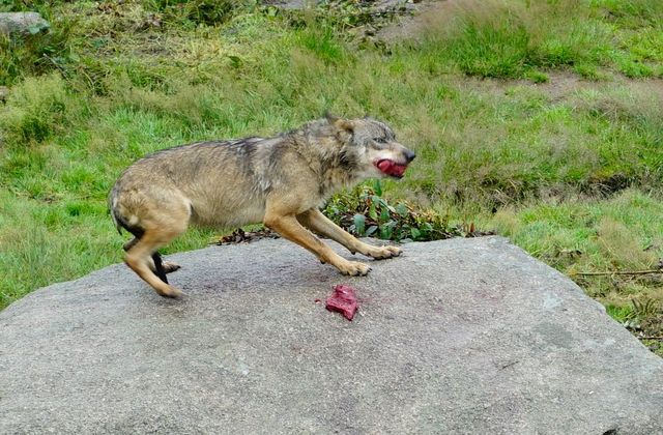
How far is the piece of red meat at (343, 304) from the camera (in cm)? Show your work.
Opposite edges: (326, 298), (356, 313)
True span ≈ 22.5 cm
Span in pixels = √((356 - 326)² + (313 - 298)²) = 34 px
Focal length ≈ 930 px
Distance from the camera = focal length × true span / span in pixels = 930 × 22.5 / 34 = 615.4 cm
